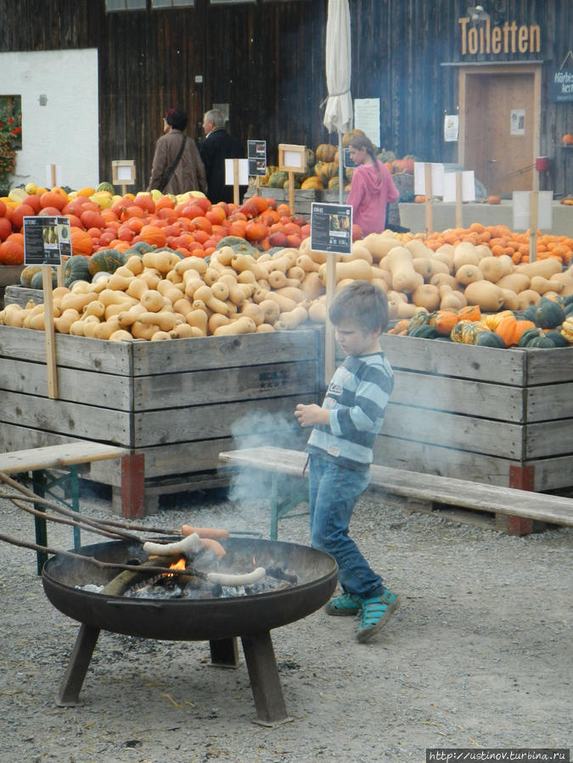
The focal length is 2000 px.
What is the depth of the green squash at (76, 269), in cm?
1393.8
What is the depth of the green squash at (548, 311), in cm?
1136.7
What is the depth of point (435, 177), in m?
16.087
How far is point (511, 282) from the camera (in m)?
13.198
